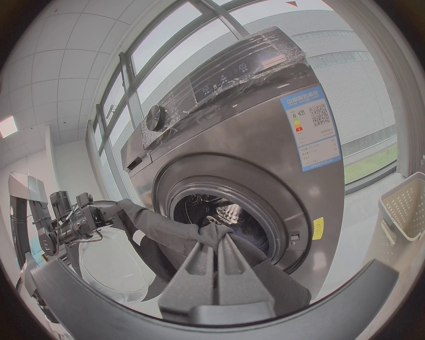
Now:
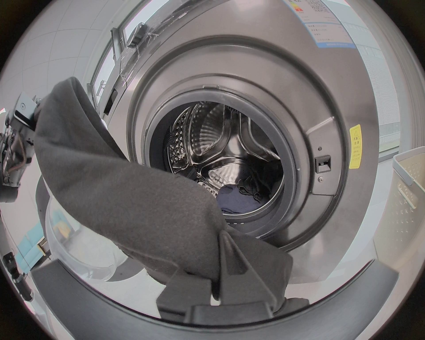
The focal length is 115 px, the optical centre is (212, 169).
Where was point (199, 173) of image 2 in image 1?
[208, 209]
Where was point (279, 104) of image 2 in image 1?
[266, 205]
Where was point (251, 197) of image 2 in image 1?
[251, 237]
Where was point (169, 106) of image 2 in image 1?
[191, 191]
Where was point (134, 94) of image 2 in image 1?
[159, 170]
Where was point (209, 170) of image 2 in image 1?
[217, 208]
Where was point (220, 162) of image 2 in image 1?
[226, 202]
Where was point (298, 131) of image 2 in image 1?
[278, 219]
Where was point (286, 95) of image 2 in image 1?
[271, 200]
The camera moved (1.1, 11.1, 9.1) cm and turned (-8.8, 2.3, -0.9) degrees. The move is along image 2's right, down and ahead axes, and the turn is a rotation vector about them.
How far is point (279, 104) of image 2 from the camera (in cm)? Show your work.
In image 1: (266, 205)
Lens distortion: too large to triangulate
Depth by eye ≈ 11.1 cm
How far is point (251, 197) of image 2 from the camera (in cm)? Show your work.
In image 1: (251, 237)
Lens distortion: too large to triangulate
Depth by eye ≈ 32.6 cm
